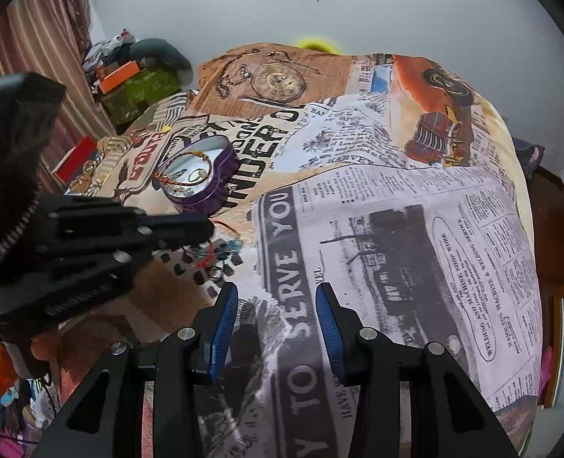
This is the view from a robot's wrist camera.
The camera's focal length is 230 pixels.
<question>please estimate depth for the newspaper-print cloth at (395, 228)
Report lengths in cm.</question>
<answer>17.3 centimeters</answer>
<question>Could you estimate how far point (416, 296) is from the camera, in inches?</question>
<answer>5.5 inches</answer>
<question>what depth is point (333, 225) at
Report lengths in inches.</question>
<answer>6.9 inches</answer>
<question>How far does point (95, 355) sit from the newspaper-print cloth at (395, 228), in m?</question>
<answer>0.253 meters</answer>
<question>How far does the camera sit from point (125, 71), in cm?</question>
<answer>95.2 centimeters</answer>
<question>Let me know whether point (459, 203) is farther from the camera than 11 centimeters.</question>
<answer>Yep</answer>
